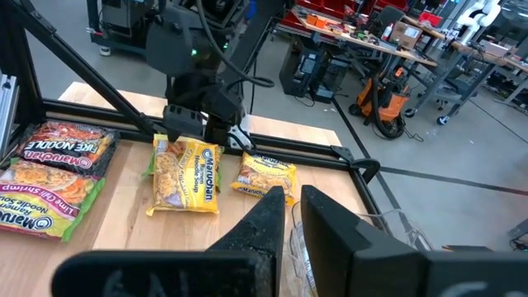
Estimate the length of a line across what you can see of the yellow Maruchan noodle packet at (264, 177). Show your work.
True span ~ 12.1 cm
Endpoints: (240, 171), (295, 185)
Apparent span = sqrt((295 - 240)**2 + (185 - 171)**2) = 57 px
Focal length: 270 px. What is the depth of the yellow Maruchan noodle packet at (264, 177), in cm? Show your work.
Distance = focal length * true span / apparent span = 270 * 12.1 / 57 = 57.3 cm
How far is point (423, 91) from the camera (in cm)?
361.7
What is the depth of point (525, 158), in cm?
358.2
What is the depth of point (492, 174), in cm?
295.6
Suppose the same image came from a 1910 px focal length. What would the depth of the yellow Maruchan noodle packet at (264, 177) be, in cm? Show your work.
Distance = focal length * true span / apparent span = 1910 * 12.1 / 57 = 405.5 cm
